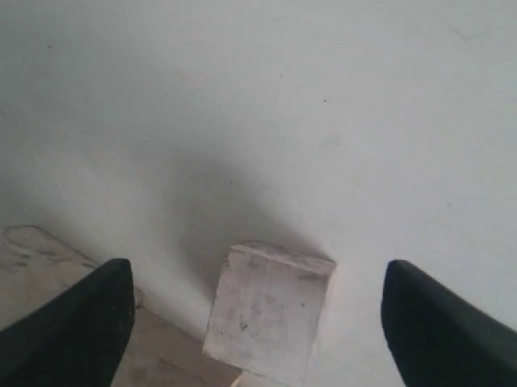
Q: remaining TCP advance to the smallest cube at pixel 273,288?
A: About 10 mm, forward only.
